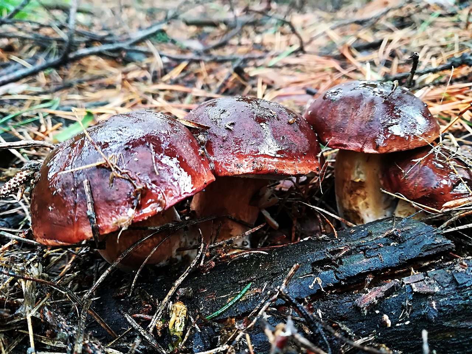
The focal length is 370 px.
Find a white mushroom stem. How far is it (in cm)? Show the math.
Position in the image: (148, 245)
Endpoints: (100, 253), (189, 234)
Apparent span = √((189 − 100)² + (253 − 234)²) = 91 px
Actual span ≈ 4.3 cm
Depth = focal length × actual span / apparent span = 370 × 4.3 / 91 = 17.5 cm
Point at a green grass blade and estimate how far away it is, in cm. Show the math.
Position in the image: (74, 128)
Endpoints: (55, 141), (93, 116)
Apparent span = √((93 − 55)² + (141 − 116)²) = 45 px
Actual span ≈ 3.2 cm
Depth = focal length × actual span / apparent span = 370 × 3.2 / 45 = 26.3 cm
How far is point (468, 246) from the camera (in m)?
0.169
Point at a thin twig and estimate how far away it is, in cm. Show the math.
Position in the image: (174, 289)
Endpoints: (148, 330), (204, 243)
Apparent span = √((204 − 148)² + (330 − 243)²) = 103 px
Actual span ≈ 4.4 cm
Depth = focal length × actual span / apparent span = 370 × 4.4 / 103 = 15.8 cm
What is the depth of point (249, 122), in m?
0.168
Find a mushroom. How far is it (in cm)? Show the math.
Position in the image: (120, 184)
Endpoints: (32, 222), (199, 149)
Apparent span = √((199 − 32)² + (222 − 149)²) = 182 px
Actual span ≈ 7.1 cm
Depth = focal length × actual span / apparent span = 370 × 7.1 / 182 = 14.4 cm
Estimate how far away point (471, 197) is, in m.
0.172
